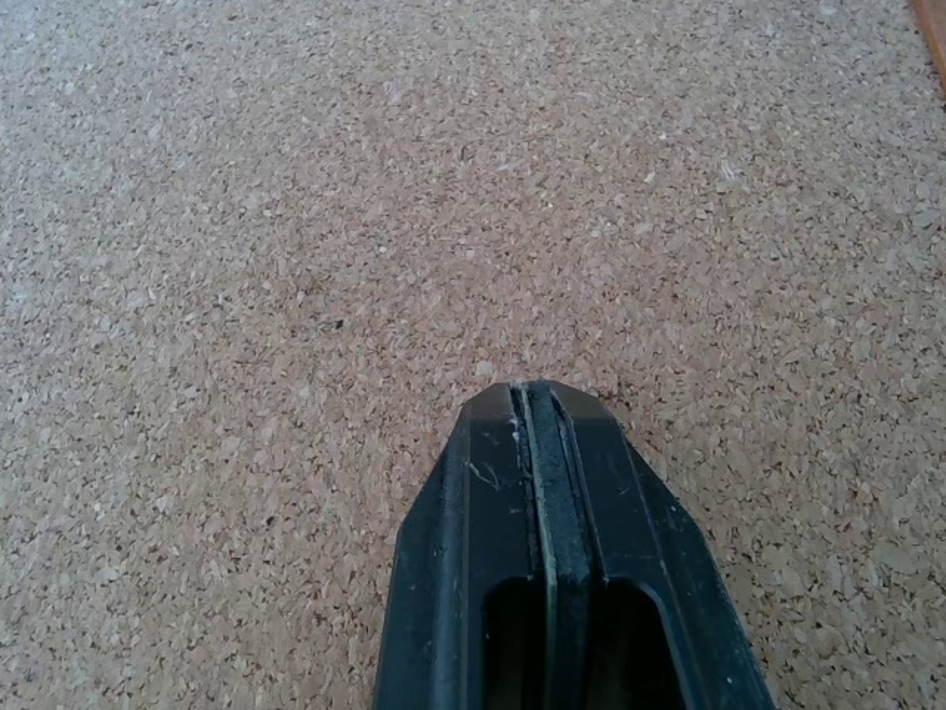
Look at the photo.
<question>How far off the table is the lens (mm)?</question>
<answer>100 millimetres</answer>
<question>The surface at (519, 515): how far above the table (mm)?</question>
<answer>34 millimetres</answer>
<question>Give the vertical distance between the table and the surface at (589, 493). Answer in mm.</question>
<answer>32 millimetres</answer>
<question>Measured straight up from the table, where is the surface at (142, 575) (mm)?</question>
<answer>0 millimetres</answer>
